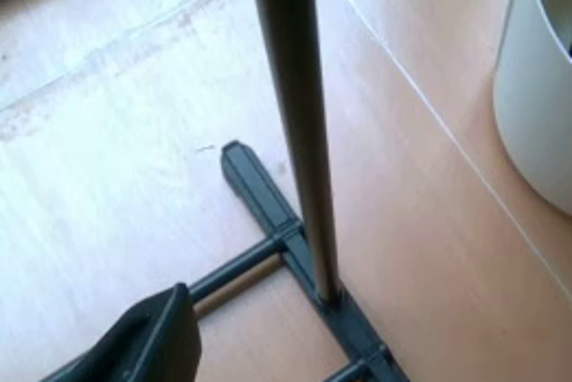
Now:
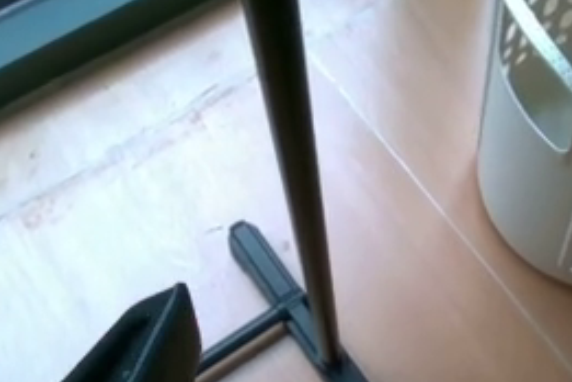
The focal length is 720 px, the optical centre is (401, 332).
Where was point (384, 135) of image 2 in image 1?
[391, 45]
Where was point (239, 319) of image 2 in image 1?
[233, 248]
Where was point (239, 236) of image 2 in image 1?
[232, 157]
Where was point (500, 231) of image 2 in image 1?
[514, 161]
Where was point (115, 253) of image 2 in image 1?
[97, 171]
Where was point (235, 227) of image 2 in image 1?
[228, 147]
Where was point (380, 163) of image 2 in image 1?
[387, 79]
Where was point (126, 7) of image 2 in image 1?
out of view
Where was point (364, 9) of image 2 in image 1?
out of view
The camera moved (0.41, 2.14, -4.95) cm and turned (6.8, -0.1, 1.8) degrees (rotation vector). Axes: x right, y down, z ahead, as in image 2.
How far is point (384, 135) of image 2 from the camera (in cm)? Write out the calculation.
Match in image 1: (391, 45)
Lens distortion: small
Corrected for the turn = (391, 45) rotated by (-6.8, 0.1, -1.8) degrees = (385, 140)
Parallax in y = 140 − 135 = 5 px, too small to triangulate
Depth by eye ≈ 90.1 cm
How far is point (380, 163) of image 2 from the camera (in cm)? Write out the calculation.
Match in image 1: (387, 79)
Lens distortion: small
Corrected for the turn = (387, 79) rotated by (-6.8, 0.1, -1.8) degrees = (382, 172)
Parallax in y = 172 − 163 = 9 px, too small to triangulate
Depth by eye ≈ 88.9 cm
